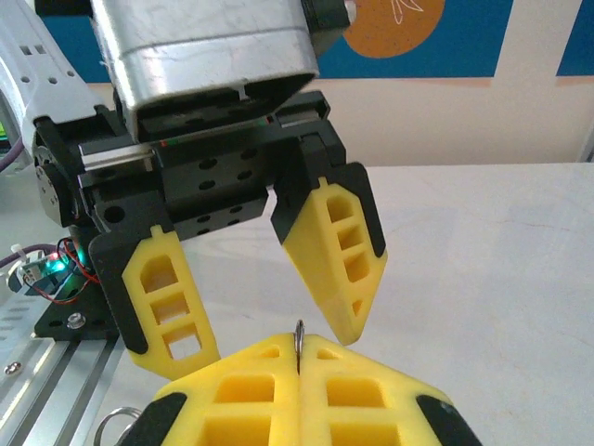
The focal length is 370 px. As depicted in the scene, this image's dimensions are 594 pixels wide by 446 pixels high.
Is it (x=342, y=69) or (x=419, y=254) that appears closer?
(x=419, y=254)

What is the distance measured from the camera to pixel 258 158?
0.467 feet

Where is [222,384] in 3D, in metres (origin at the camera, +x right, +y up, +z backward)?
(-0.014, -0.031, -0.069)

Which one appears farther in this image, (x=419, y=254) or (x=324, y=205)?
(x=419, y=254)

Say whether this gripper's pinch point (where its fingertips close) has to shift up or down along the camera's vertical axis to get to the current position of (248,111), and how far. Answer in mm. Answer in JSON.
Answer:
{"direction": "up", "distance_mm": 67}

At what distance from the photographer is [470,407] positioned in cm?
24.9

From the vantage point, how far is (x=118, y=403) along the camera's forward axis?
25.2 centimetres

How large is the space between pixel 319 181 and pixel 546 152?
2.378 ft

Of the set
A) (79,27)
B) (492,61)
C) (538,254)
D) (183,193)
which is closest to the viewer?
(183,193)

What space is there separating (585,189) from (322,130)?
0.566 metres

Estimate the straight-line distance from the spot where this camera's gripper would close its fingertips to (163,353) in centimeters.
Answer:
4.8

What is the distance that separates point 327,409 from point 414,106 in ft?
2.102

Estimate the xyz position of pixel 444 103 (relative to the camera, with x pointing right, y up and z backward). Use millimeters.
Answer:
(256, 205, -625)

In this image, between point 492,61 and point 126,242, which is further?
point 492,61

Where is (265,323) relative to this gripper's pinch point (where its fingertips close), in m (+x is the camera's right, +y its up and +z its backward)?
(-0.027, -0.053, -0.220)

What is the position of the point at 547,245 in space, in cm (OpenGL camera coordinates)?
(28.6, -2.6, -41.1)

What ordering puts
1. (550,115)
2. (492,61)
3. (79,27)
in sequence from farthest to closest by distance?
(550,115) > (492,61) > (79,27)

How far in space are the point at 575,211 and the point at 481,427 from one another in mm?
375

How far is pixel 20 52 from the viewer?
0.929ft

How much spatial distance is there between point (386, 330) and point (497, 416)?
9.6cm

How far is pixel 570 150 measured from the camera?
682 mm

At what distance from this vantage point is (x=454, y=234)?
0.432 meters

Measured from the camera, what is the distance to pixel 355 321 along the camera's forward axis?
14.1cm

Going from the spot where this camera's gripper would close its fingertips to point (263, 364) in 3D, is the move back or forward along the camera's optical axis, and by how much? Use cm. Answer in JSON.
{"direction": "back", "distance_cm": 1.9}

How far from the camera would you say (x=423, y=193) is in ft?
1.713

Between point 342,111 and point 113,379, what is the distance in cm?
51.3

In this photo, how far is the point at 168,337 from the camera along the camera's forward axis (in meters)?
0.116
